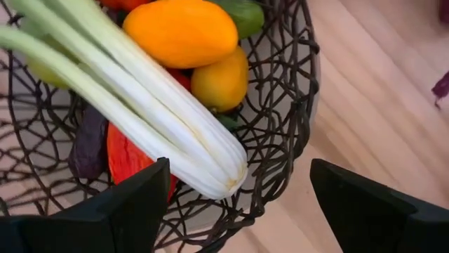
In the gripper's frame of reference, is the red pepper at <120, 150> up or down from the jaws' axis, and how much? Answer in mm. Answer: down: 29 millimeters
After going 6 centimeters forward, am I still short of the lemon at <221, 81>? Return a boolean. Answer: true
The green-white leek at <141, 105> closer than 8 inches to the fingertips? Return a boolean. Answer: true
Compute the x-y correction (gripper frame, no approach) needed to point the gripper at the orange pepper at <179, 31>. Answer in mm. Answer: left: 45 millimeters / up: 64 millimeters
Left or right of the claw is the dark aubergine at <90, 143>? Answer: left
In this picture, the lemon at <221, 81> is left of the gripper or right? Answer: left
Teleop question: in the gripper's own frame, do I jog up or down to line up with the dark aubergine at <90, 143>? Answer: down
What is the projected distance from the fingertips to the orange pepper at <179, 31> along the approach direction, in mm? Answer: 95 millimeters
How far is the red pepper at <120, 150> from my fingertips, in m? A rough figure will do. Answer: 0.13 meters
